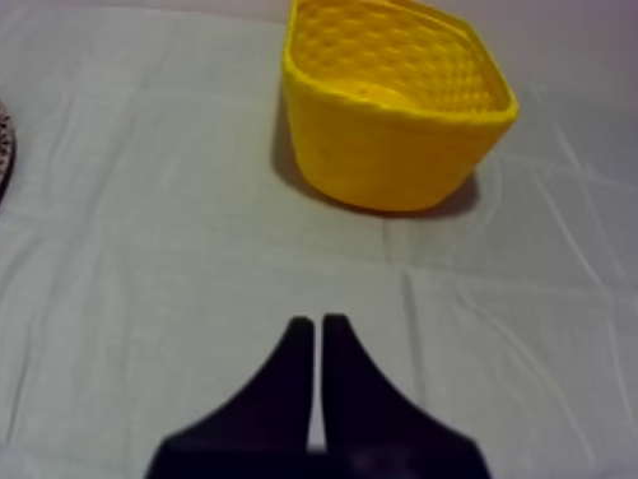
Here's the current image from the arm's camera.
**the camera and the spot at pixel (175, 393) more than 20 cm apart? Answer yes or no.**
Yes

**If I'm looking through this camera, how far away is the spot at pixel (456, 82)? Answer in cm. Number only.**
44.8

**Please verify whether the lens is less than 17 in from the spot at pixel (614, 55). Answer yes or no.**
No

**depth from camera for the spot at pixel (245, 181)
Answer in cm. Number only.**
38.1

